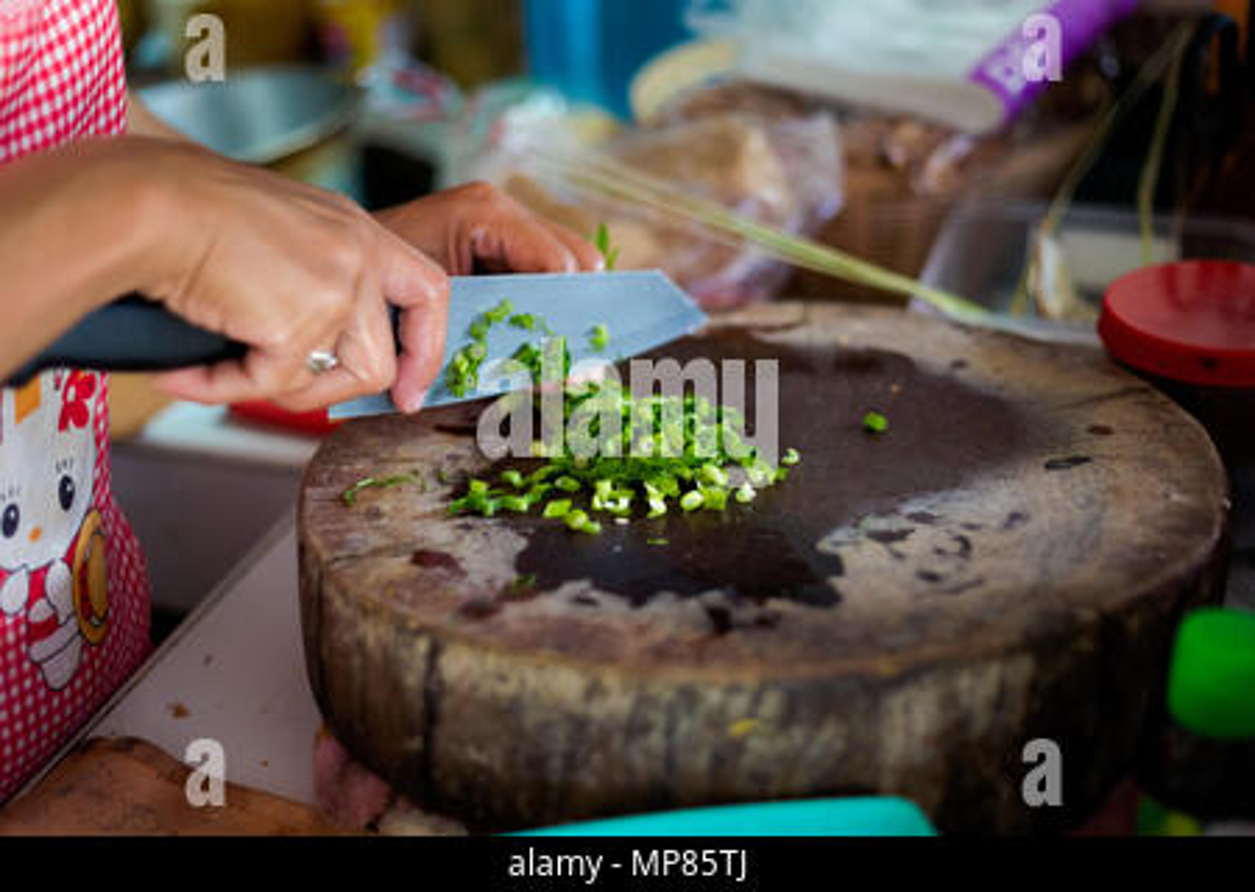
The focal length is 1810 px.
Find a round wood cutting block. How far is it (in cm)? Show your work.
Location: (785, 589)
Edges: (308, 664), (1220, 531)
Apparent size = √((1220 - 308)² + (664 - 531)²) = 922 px
Actual size ≈ 34.2 cm
Distance = focal length · actual size / apparent size = 1810 · 34.2 / 922 = 67.1 cm
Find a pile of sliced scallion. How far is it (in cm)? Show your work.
Location: (620, 458)
Edges: (352, 491), (782, 480)
Apparent size = √((782 - 352)² + (491 - 480)²) = 430 px
Actual size ≈ 17.9 cm
Distance = focal length · actual size / apparent size = 1810 · 17.9 / 430 = 75.3 cm
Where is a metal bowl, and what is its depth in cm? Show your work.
Location: (257, 110)
Edges: (151, 110), (355, 110)
Apparent size = 355 - 151 = 204 px
Actual size ≈ 16.7 cm
Distance = focal length · actual size / apparent size = 1810 · 16.7 / 204 = 148.2 cm
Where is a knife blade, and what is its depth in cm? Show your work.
Location: (564, 316)
Edges: (333, 408), (684, 294)
Apparent size = √((684 - 333)² + (408 - 294)²) = 369 px
Actual size ≈ 16.8 cm
Distance = focal length · actual size / apparent size = 1810 · 16.8 / 369 = 82.4 cm
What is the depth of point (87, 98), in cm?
75.9
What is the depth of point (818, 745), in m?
0.632
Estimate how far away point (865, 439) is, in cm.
78.4
